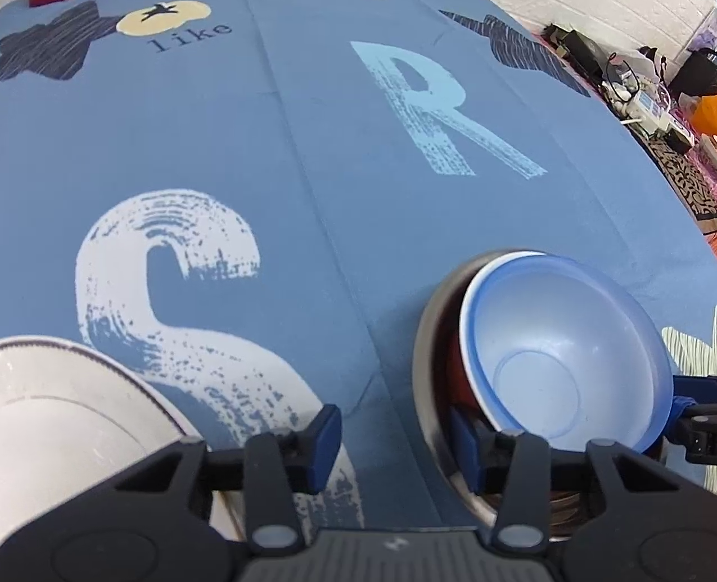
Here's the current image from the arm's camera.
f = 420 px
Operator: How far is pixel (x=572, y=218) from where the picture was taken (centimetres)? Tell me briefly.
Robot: The distance between the lens and pixel (x=572, y=218) is 30.7 cm.
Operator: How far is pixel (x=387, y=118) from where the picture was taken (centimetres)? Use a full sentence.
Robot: In this image, the depth of pixel (x=387, y=118) is roughly 31.3 cm.
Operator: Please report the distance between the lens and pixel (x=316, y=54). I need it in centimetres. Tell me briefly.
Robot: Pixel (x=316, y=54) is at a depth of 34.9 cm.
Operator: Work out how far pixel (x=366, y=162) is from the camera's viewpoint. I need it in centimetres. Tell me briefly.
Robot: In camera coordinates, pixel (x=366, y=162) has a depth of 27.9 cm.
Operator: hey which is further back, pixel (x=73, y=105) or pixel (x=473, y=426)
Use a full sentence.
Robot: As for pixel (x=73, y=105) and pixel (x=473, y=426), the farther away is pixel (x=73, y=105).
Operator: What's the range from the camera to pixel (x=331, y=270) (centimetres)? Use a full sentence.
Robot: From the look of it, pixel (x=331, y=270) is 22.6 cm from the camera.
